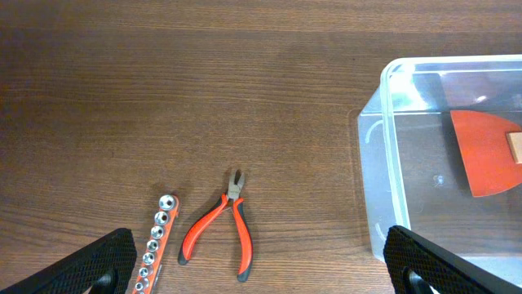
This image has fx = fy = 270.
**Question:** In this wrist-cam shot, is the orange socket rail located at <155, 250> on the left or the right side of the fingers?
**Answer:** Left, judging by the image.

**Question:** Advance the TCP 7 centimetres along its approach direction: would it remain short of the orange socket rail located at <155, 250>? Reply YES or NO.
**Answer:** YES

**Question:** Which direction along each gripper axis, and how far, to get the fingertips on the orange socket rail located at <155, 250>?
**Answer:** Move 10.5 centimetres left, 13.5 centimetres down and 12.0 centimetres forward.

